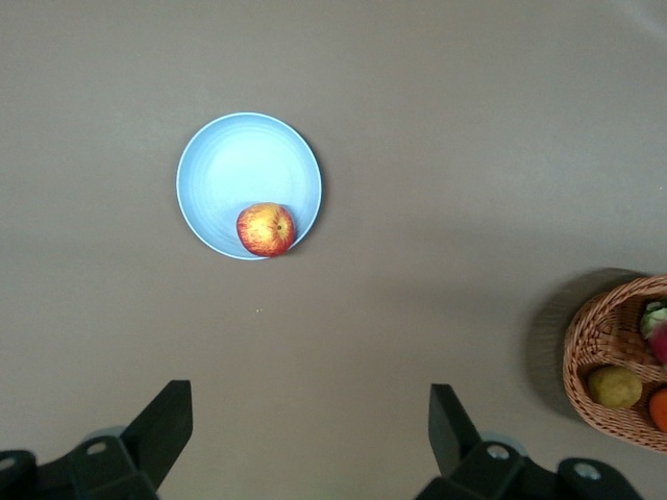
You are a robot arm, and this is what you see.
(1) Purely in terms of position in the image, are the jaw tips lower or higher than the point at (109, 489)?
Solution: In the image, the jaw tips appear higher than the point at (109, 489).
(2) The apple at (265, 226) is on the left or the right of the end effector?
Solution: For alignment with the apple at (265, 226), the direction of travel is left.
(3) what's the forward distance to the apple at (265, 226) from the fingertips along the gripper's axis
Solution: The apple at (265, 226) lies ahead of the gripper tips, along the gripper axis, by 367 mm.
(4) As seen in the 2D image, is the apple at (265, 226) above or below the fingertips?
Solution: The apple at (265, 226) appears above the fingertips in the 2D image.
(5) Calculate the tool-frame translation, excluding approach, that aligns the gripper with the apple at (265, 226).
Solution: In gripper coordinates, pointing the fingers straight at the apple at (265, 226) calls for a shift of 83 mm left and 67 mm up.
